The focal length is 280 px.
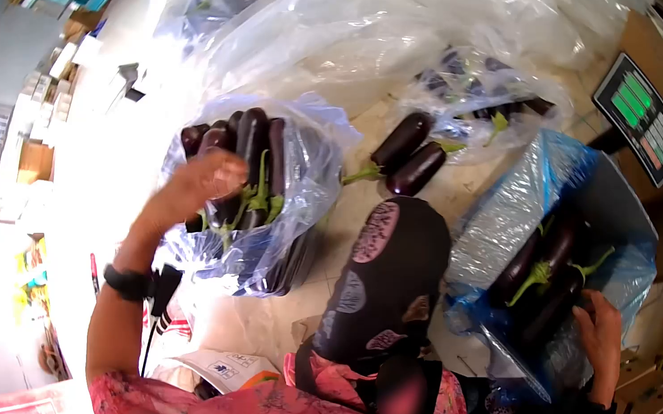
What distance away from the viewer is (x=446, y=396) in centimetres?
33.1

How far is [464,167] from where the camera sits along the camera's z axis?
0.664 meters

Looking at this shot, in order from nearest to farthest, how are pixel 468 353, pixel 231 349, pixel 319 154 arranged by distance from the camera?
pixel 319 154 → pixel 468 353 → pixel 231 349

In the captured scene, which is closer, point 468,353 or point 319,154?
point 319,154

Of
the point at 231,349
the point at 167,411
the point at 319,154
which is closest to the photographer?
the point at 167,411

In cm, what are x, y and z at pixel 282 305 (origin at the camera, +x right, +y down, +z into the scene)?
(-15.0, 29.8, 78.4)

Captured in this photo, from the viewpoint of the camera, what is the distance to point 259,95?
579 millimetres

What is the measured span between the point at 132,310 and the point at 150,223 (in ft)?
0.361

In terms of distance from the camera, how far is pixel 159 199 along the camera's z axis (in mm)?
256

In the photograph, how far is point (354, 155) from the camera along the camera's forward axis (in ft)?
2.411

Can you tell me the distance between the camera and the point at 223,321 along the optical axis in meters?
0.789

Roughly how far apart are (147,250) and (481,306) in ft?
1.422

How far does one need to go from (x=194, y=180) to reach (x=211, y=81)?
0.378m

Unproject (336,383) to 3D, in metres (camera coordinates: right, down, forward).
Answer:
(0.007, 0.237, 0.314)

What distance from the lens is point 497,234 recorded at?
335 millimetres

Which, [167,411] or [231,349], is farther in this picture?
[231,349]

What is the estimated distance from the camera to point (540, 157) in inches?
12.55

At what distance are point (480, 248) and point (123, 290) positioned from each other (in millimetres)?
453

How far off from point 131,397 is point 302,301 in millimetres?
659

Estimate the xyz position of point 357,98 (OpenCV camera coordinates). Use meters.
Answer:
(0.072, -0.303, 0.716)

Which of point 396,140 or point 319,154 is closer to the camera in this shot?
point 319,154

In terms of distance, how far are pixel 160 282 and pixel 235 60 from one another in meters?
0.469

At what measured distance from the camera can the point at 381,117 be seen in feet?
2.411
